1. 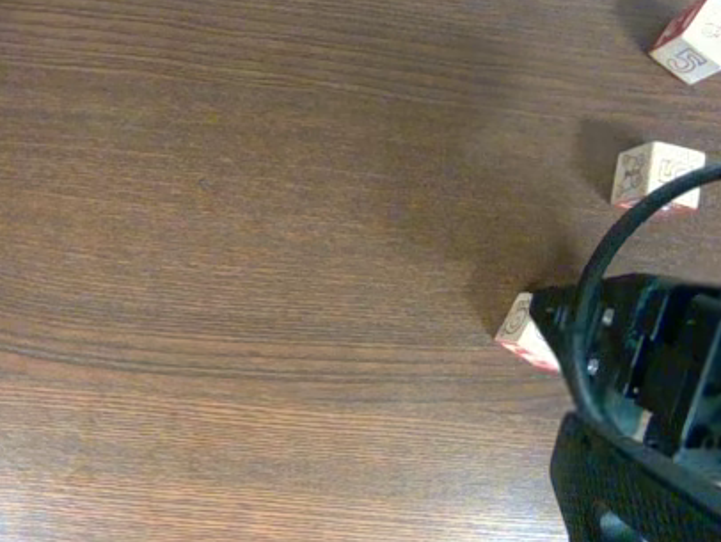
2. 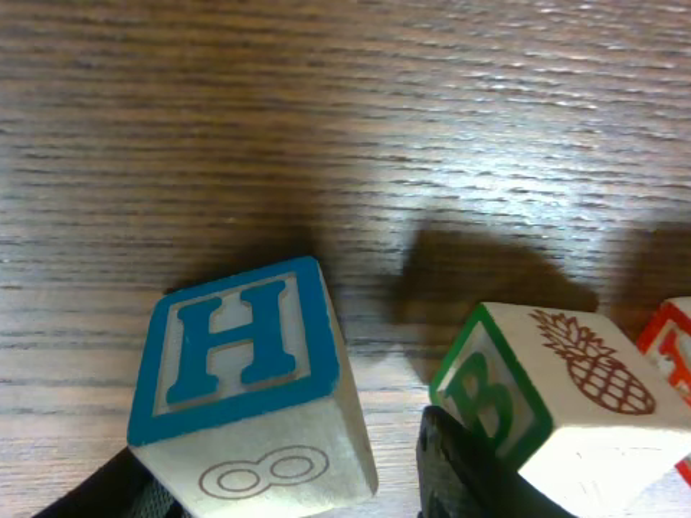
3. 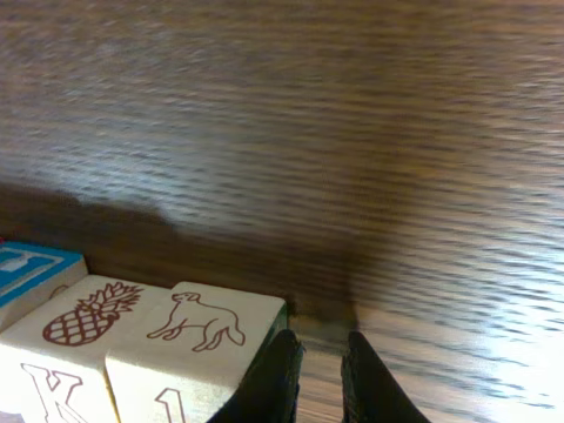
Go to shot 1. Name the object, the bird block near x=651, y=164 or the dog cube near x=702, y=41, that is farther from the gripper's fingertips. The dog cube
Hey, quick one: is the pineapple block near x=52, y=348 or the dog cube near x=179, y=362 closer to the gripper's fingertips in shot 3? The dog cube
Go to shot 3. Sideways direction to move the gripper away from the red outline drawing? Right
